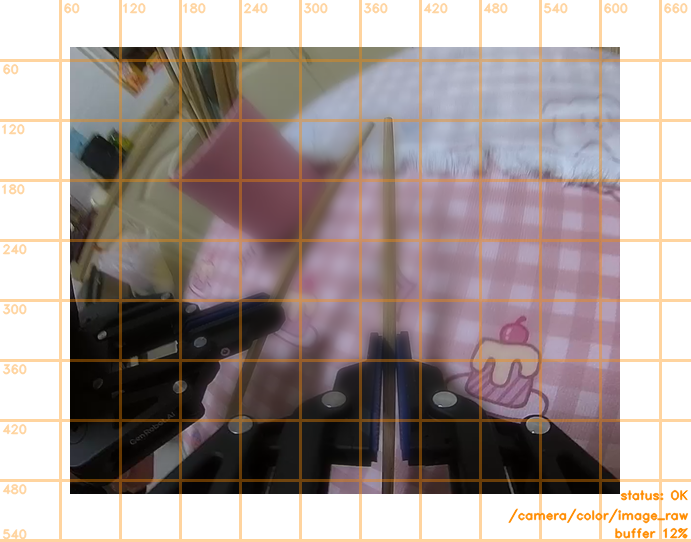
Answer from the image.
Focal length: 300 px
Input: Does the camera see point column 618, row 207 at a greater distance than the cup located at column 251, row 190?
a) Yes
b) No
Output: b
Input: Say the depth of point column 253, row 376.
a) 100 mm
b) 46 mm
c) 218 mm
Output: c
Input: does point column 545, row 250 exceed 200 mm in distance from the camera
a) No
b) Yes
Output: a
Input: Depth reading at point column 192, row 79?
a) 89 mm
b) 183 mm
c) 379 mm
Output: b
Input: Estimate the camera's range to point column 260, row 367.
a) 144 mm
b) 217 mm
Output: b
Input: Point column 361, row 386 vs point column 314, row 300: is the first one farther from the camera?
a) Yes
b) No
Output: b
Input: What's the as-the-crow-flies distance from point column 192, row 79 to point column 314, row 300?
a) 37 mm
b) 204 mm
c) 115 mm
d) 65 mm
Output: b
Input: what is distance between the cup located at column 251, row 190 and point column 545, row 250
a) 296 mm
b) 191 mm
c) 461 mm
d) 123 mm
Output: b
